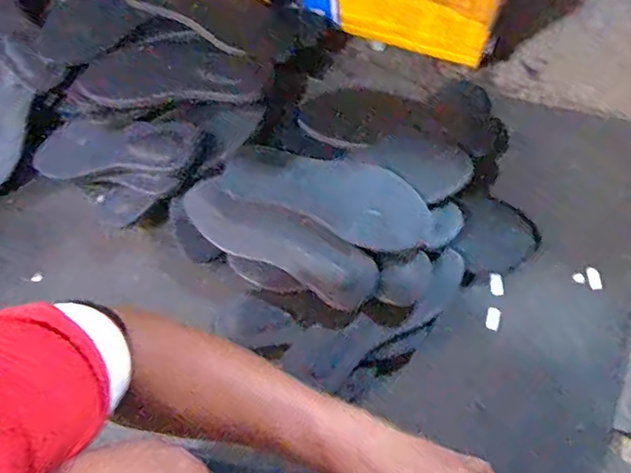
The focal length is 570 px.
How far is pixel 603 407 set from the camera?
65.2cm

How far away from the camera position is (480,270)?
0.69 m

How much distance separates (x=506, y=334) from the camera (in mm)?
684

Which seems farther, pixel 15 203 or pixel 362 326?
pixel 15 203

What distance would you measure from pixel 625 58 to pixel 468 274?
1.316 ft

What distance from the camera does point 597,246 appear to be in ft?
2.31

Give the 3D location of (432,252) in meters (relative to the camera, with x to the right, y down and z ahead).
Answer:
(0.135, 0.019, 0.655)

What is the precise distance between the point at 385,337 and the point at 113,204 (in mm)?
382

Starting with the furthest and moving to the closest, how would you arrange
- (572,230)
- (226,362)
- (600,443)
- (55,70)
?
(55,70) > (572,230) > (600,443) > (226,362)

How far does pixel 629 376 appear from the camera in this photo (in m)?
0.66

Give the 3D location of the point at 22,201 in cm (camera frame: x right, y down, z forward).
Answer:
(-39.0, -4.7, 76.8)

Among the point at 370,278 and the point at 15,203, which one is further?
the point at 15,203

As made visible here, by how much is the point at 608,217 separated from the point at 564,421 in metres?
0.26

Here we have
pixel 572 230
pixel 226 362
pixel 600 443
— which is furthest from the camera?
pixel 572 230

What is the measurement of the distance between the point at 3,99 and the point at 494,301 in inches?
27.43

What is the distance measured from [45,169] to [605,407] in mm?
754

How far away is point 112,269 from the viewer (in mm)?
736

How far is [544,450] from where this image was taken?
0.65 metres

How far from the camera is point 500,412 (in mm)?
671

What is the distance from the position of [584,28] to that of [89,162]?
0.70 meters

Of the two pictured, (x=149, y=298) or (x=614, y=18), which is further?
(x=614, y=18)

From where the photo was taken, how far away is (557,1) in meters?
0.82

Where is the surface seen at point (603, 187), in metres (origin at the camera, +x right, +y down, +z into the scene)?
(0.369, -0.063, 0.725)
